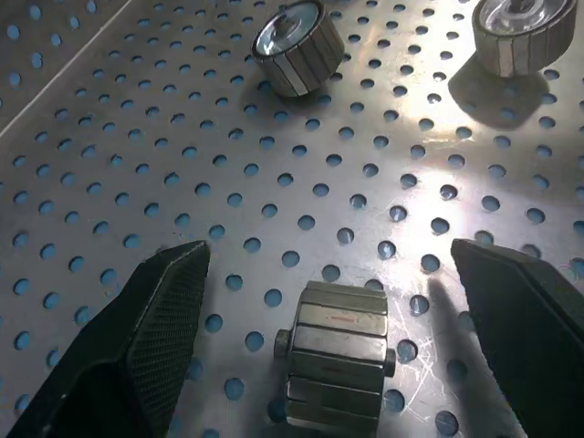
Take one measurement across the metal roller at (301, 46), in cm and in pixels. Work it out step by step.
Real span ≈ 3.3 cm
Endpoints: (264, 69), (334, 26)
Span in pixels = √((334 - 264)² + (69 - 26)²) = 82 px
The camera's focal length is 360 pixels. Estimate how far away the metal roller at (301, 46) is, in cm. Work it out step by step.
Depth = focal length × real span / span in pixels = 360 × 3.3 / 82 = 14.5 cm
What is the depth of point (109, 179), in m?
0.158
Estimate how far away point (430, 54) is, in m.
0.170
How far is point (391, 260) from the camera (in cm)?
12.4
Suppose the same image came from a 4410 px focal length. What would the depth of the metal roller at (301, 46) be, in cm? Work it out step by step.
Depth = focal length × real span / span in pixels = 4410 × 3.3 / 82 = 177.5 cm
